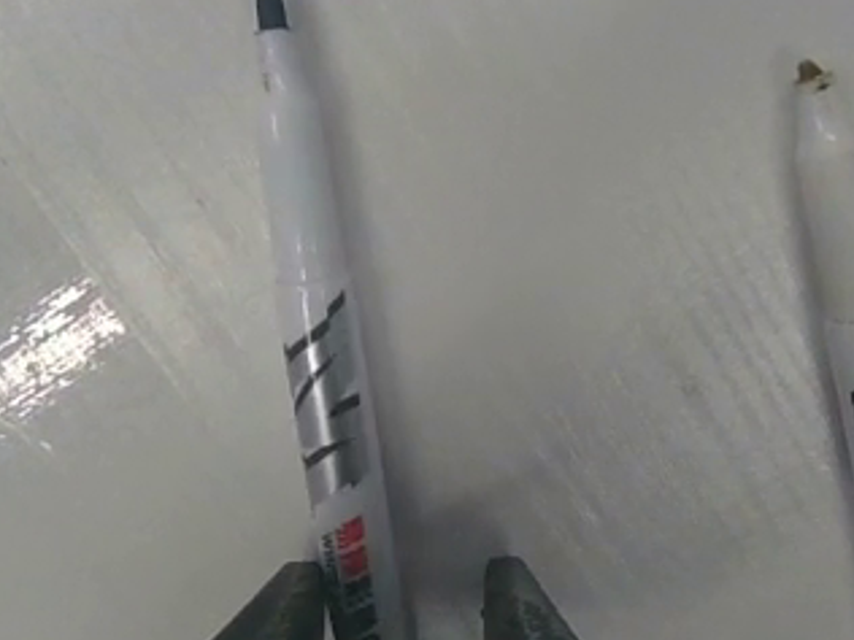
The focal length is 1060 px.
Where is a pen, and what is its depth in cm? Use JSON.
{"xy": [320, 320], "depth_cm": 13.5}
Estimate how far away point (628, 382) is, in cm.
13.8
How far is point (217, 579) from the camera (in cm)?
15.0
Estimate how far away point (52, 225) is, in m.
0.133
